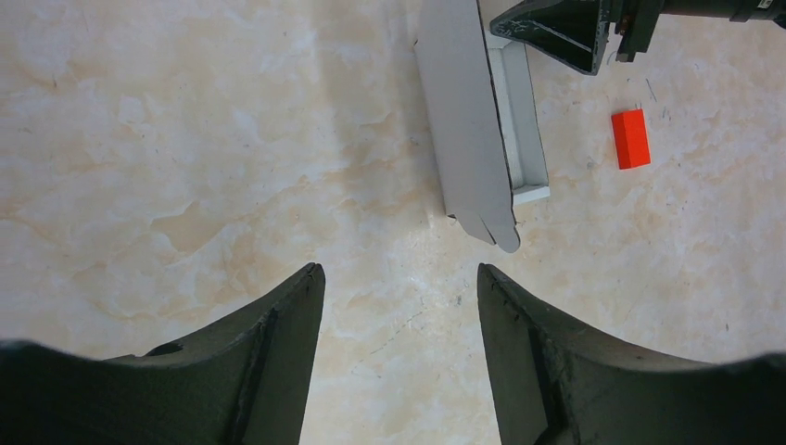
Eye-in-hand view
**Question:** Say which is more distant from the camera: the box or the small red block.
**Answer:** small red block

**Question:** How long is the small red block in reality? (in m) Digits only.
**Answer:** 0.048

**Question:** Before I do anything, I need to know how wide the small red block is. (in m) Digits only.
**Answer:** 0.027

